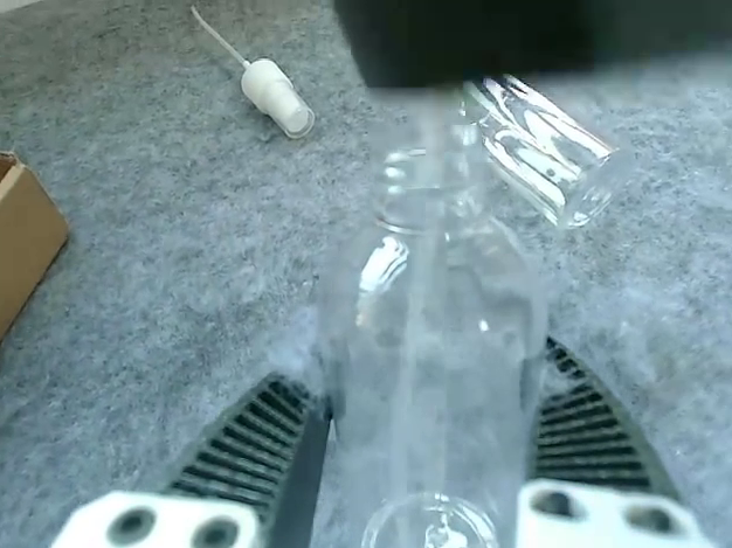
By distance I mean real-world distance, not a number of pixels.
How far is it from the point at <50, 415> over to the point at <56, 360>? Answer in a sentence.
From the point at <50, 415> to the point at <56, 360> it is 22 mm.
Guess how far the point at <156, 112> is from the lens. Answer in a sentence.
In this image, the depth of the point at <156, 112> is roughly 286 mm.
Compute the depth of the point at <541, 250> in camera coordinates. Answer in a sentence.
Relative to the camera, the point at <541, 250> sits at a depth of 228 mm.
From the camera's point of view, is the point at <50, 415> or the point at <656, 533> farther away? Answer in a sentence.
Looking at the point at <656, 533> and the point at <50, 415>, the one further back is the point at <50, 415>.
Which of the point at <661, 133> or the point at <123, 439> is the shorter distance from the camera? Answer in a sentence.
Of the point at <661, 133> and the point at <123, 439>, the one in front from the camera's view is the point at <123, 439>.
